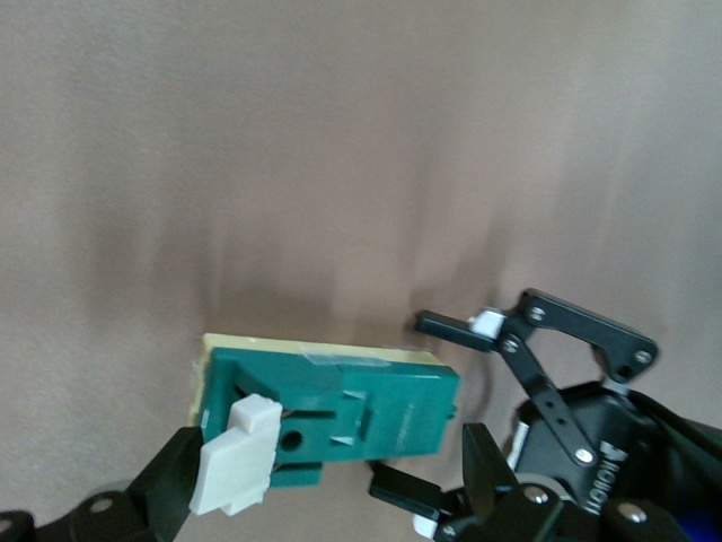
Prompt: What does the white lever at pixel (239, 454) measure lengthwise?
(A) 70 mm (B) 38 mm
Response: (B) 38 mm

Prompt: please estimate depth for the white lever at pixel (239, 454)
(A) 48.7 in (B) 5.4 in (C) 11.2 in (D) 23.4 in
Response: (B) 5.4 in

